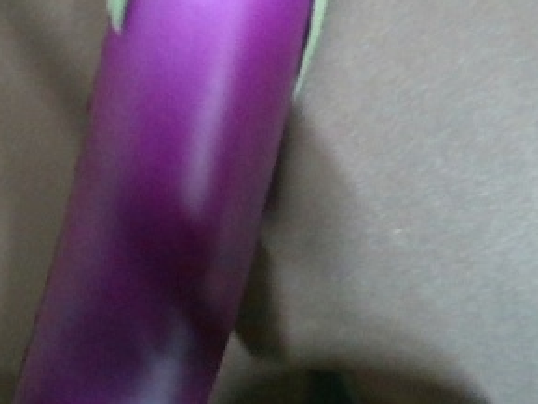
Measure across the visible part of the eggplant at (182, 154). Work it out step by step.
True size ≈ 3.2 cm
Opposite edges: (90, 127), (270, 181)
Size in the image = √((270 - 90)² + (181 - 127)²) = 188 px
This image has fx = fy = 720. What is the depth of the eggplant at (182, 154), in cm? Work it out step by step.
Distance from the camera = focal length · true size / size in the image = 720 · 3.2 / 188 = 12.3 cm
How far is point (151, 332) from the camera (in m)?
0.123
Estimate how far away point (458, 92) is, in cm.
15.0
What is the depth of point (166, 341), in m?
0.124
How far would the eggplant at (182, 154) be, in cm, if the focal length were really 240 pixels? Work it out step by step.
Distance from the camera = focal length · true size / size in the image = 240 · 3.2 / 188 = 4.1 cm
